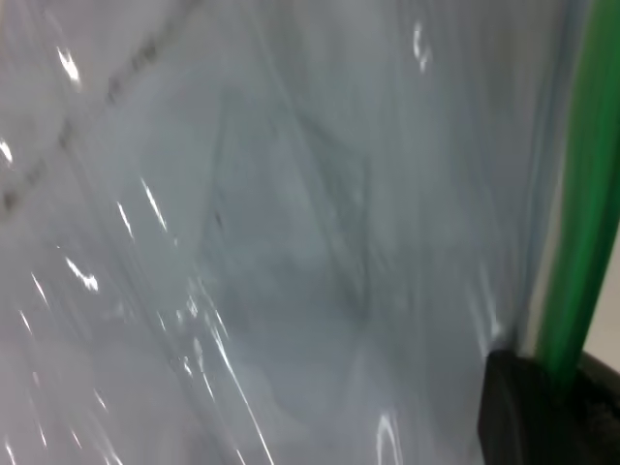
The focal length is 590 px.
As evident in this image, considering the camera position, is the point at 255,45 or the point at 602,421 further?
the point at 255,45

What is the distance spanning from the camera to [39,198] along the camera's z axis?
9.61 inches

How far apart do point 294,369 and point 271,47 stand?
139mm

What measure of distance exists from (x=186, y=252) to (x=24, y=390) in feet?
0.271

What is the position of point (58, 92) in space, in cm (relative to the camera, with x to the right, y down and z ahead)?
(-10.4, -6.1, 25.0)

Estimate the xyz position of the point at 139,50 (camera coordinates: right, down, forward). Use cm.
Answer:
(-7.1, -8.0, 25.5)

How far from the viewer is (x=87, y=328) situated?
23.9cm

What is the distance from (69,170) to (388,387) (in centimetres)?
16.0

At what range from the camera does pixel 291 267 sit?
0.813 ft

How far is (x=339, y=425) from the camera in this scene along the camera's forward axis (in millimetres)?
243

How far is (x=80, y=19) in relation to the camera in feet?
0.835

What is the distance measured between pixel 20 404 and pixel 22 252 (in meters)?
0.060

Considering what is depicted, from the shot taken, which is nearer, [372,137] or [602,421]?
[602,421]

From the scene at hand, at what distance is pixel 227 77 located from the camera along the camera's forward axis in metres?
0.256

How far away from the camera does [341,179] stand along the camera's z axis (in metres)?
0.253

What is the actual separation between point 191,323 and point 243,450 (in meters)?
0.056

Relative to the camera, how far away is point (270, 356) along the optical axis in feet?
0.800

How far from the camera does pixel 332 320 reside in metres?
0.247

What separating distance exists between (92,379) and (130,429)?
0.025m

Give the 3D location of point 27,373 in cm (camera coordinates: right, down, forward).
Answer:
(-11.0, 5.4, 23.6)
